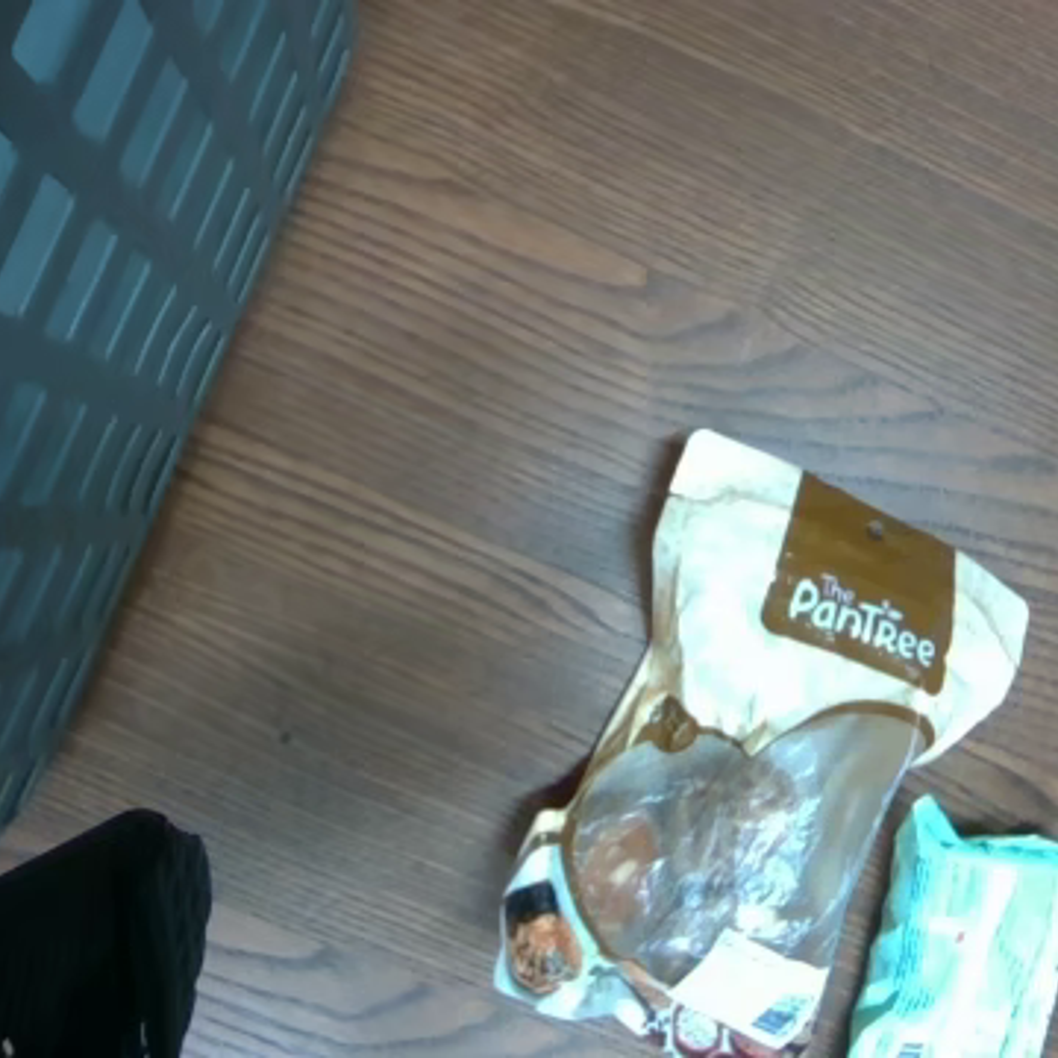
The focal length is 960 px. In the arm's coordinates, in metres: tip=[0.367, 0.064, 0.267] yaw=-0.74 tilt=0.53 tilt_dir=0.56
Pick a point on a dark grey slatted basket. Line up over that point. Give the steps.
Dark grey slatted basket: pixel (4, 166)
Going straight down, the gripper lands at: (541, 655)
Gap right in the image ~ -0.102 m
Gap up in the image ~ 0.099 m
Image right, in the arm's axes = (cos(yaw), sin(yaw)) = (cos(-0.74), sin(-0.74)) = (0.738, -0.674)
Image up, in the arm's axes = (-sin(yaw), cos(yaw)) = (0.674, 0.738)
Move = gap right * image right + gap up * image up = -0.102 * (0.738, -0.674) + 0.099 * (0.674, 0.738) = (-0.009, 0.142) m
Target = tip + move = (0.367, 0.064) + (-0.009, 0.142) = (0.358, 0.206) m
Distance to move = sqrt((-0.009)**2 + 0.142**2) = 0.142 m
Lined up before the move (within 0.02 m)? 0.142 >= 0.02, so no
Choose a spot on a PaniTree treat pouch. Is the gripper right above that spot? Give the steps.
PaniTree treat pouch: pixel (839, 633)
Going straight down, the gripper lands at: (541, 655)
Gap right in the image ~ 0.100 m
Gap up in the image ~ 0.011 m
Image right, in the arm's axes = (cos(yaw), sin(yaw)) = (cos(-0.74), sin(-0.74)) = (0.738, -0.674)
Image up, in the arm's axes = (-sin(yaw), cos(yaw)) = (0.674, 0.738)
Move = gap right * image right + gap up * image up = 0.100 * (0.738, -0.674) + 0.011 * (0.674, 0.738) = (0.081, -0.059) m
Target = tip + move = (0.367, 0.064) + (0.081, -0.059) = (0.448, 0.005) m
Distance to move = sqrt(0.081**2 + (-0.059)**2) = 0.100 m
Lined up (within 0.02 m)? 0.100 >= 0.02, so no
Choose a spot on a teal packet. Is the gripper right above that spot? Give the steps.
Teal packet: pixel (956, 997)
Going straight down, the gripper lands at: (541, 655)
Gap right in the image ~ 0.156 m
Gap up in the image ~ -0.128 m
Image right, in the arm's axes = (cos(yaw), sin(yaw)) = (cos(-0.74), sin(-0.74)) = (0.738, -0.674)
Image up, in the arm's axes = (-sin(yaw), cos(yaw)) = (0.674, 0.738)
Move = gap right * image right + gap up * image up = 0.156 * (0.738, -0.674) + (-0.128) * (0.674, 0.738) = (0.029, -0.200) m
Target = tip + move = (0.367, 0.064) + (0.029, -0.200) = (0.396, -0.136) m
Distance to move = sqrt(0.029**2 + (-0.200)**2) = 0.202 m
Lined up (within 0.02 m)? 0.202 >= 0.02, so no
